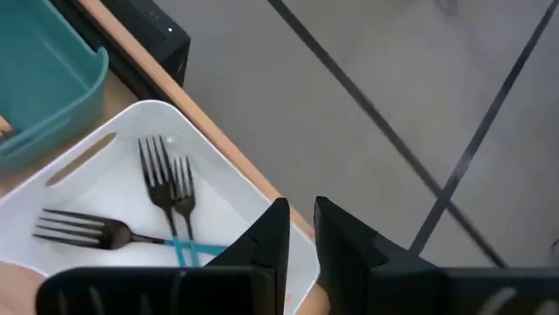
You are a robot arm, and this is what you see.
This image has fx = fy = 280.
In gripper coordinates, the offset from the fingertips to the teal bin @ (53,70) is two hundred seventeen millimetres left, forty-one millimetres up and one hundred seventy-four millimetres forward.
To be in line with the dark fork @ (160,186), the fingertips should slide one hundred twenty-one millimetres left.
Along the tool axis, the dark fork @ (160,186) sits beyond the tool tip by one hundred forty-three millimetres.
